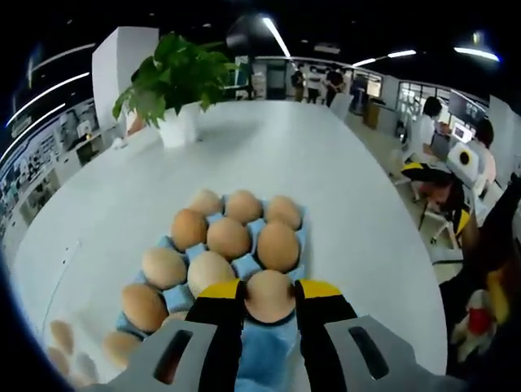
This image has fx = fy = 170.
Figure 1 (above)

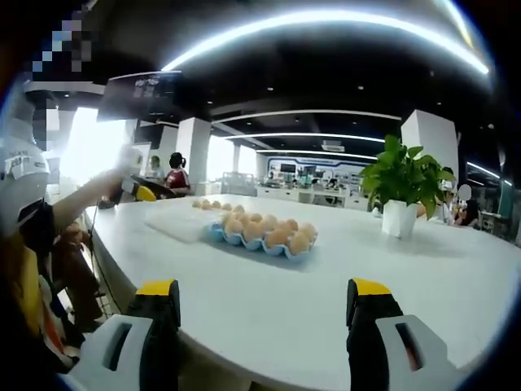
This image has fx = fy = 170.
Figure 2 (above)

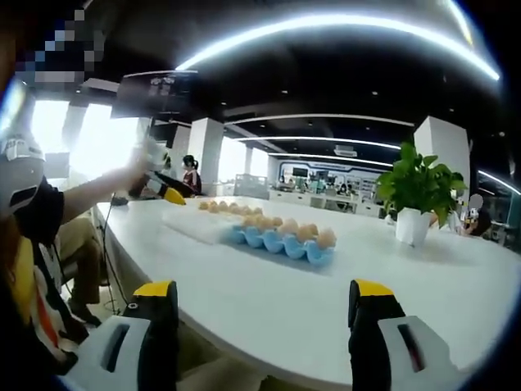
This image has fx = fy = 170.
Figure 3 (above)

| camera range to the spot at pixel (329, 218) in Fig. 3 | 85.2 centimetres |
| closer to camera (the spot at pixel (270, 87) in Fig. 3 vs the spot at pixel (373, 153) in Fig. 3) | The spot at pixel (270, 87) in Fig. 3 |
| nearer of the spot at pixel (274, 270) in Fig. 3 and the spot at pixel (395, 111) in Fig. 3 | The spot at pixel (274, 270) in Fig. 3 |
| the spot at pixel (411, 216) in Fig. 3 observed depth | 42.6 centimetres |
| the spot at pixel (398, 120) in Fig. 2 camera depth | 291.4 centimetres |
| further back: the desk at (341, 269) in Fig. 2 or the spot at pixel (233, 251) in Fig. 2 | The spot at pixel (233, 251) in Fig. 2 |
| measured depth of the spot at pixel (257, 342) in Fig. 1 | 9.1 centimetres |
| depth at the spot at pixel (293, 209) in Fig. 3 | 104.5 centimetres |
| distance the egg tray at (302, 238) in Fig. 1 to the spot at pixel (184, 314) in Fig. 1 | 12.7 centimetres |
